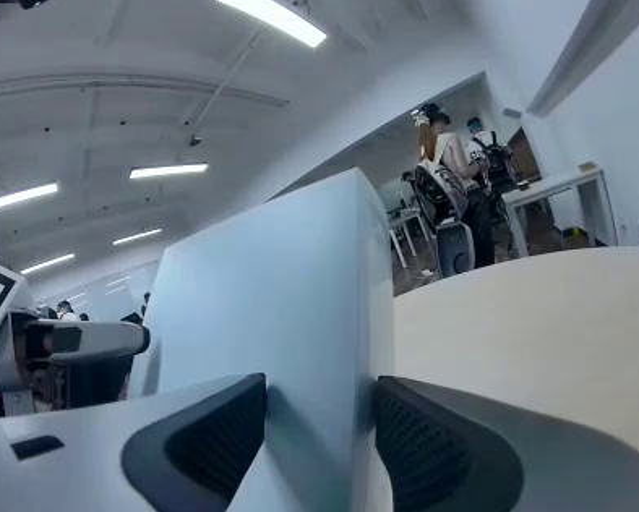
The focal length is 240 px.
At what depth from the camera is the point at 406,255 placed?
486.9 cm

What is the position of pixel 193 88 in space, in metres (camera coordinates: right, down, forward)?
(-1.548, -2.087, 2.494)

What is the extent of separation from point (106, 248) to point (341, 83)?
6.543 metres

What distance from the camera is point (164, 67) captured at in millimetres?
2019

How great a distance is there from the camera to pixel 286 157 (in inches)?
161.70

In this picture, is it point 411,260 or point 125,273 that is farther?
point 125,273

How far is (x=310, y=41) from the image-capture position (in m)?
1.922

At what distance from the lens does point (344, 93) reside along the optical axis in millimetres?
3186

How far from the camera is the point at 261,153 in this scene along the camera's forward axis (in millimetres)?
4373

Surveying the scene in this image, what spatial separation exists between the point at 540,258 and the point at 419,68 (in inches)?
125.06

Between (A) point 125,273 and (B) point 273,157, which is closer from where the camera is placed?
(B) point 273,157

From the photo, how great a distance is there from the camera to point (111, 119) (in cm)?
246.5

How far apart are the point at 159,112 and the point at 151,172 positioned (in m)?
0.916

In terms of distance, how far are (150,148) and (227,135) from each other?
1.421m

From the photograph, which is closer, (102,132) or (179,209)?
(102,132)

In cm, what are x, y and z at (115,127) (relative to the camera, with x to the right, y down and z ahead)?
(-290.6, -186.3, 266.3)

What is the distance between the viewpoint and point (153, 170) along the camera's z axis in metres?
2.974
